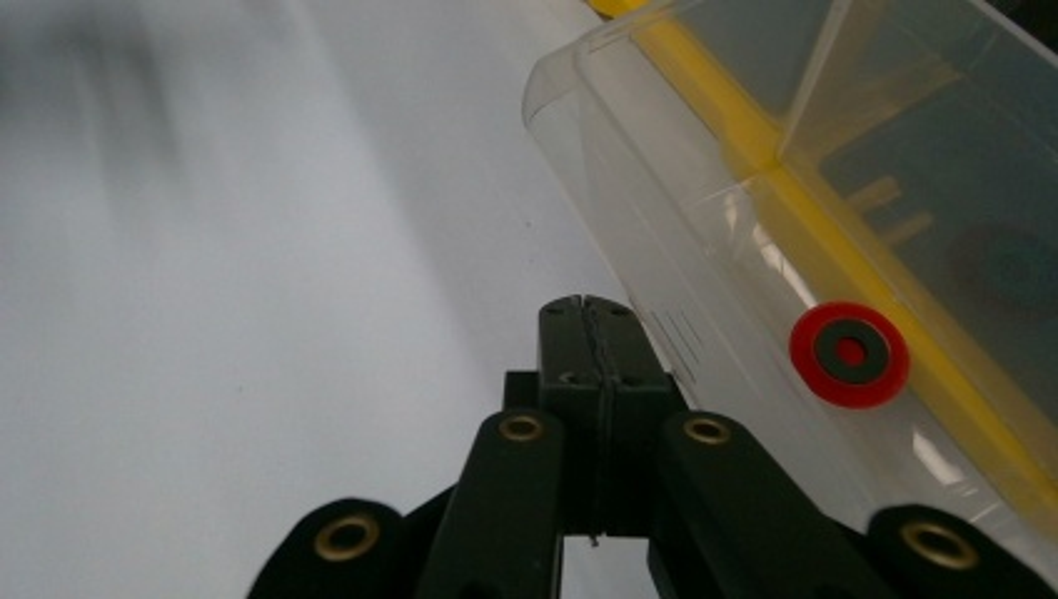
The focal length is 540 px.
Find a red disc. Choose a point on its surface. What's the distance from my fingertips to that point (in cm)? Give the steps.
Where the fingertips would meet: pixel (570, 341), depth ~ 11.2 cm
Red disc: pixel (827, 355), depth ~ 16.1 cm
Forward = object depth - fingertip depth = 16.1 - 11.2 = 4.9 cm
Right of the fingertips ~ 8.1 cm
Down from the fingertips ~ 0.8 cm
Straight-line distance = sqrt(forward**2 + right**2 + down**2) = sqrt(4.9**2 + 8.1**2 + 0.8**2) = 9.5 cm
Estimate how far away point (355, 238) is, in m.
0.222
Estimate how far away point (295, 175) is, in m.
0.240
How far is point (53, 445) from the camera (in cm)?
21.0
